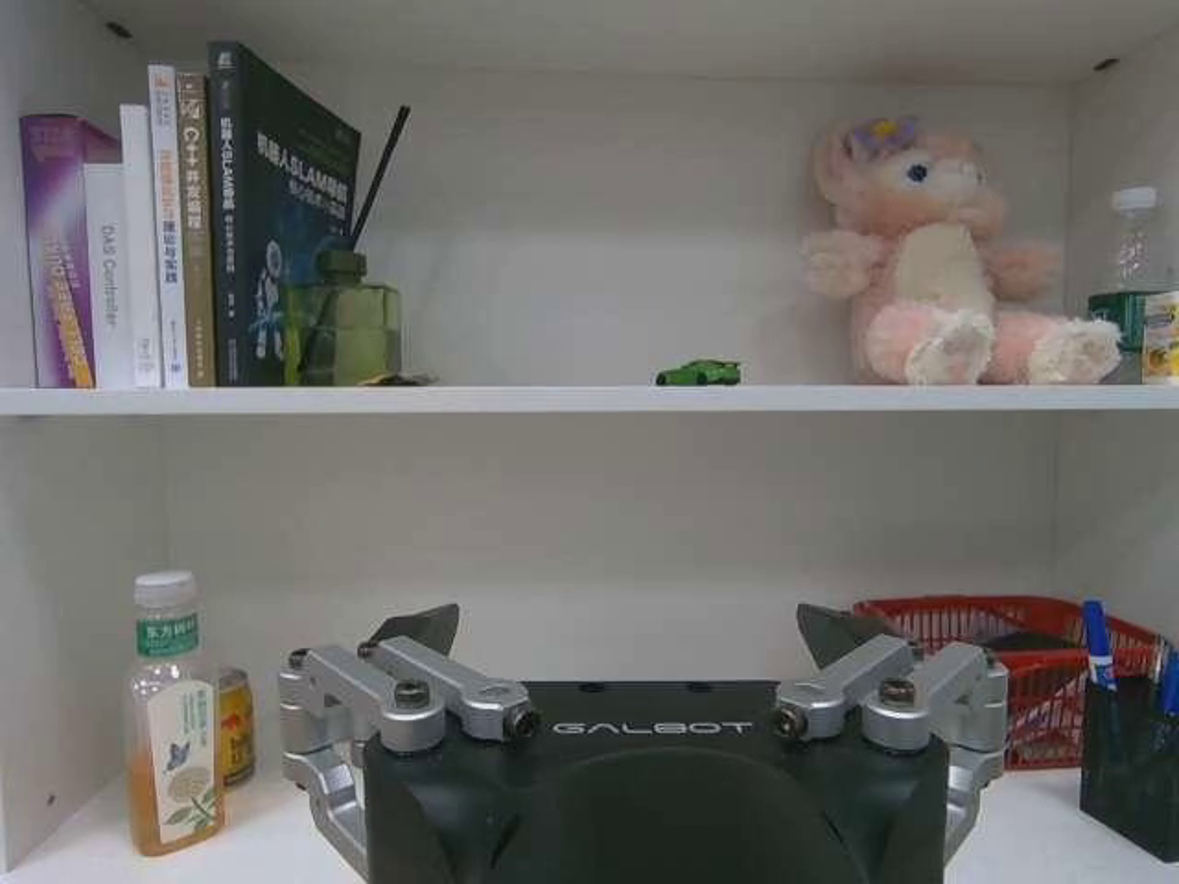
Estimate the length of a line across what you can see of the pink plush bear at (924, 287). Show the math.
Physical size: about 18.3 cm
Edge pixels: (853, 344), (998, 230)
Apparent size = sqrt((998 - 853)^2 + (344 - 230)^2) = 184 px
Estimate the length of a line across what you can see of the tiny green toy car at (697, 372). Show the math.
Physical size: about 7.3 cm
Edge pixels: (660, 372), (739, 372)
Apparent size = 739 - 660 = 79 px
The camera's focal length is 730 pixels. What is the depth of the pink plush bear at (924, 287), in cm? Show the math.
Distance = focal length * physical size / apparent size = 730 * 18.3 / 184 = 72.6 cm
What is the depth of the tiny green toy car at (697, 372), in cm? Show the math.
Distance = focal length * physical size / apparent size = 730 * 7.3 / 79 = 67.5 cm
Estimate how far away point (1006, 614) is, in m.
0.809
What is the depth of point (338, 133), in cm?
68.6
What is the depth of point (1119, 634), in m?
0.715
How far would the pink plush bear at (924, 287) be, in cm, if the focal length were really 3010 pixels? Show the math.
Distance = focal length * physical size / apparent size = 3010 * 18.3 / 184 = 299.4 cm
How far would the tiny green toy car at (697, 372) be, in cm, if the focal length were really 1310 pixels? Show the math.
Distance = focal length * physical size / apparent size = 1310 * 7.3 / 79 = 121.1 cm
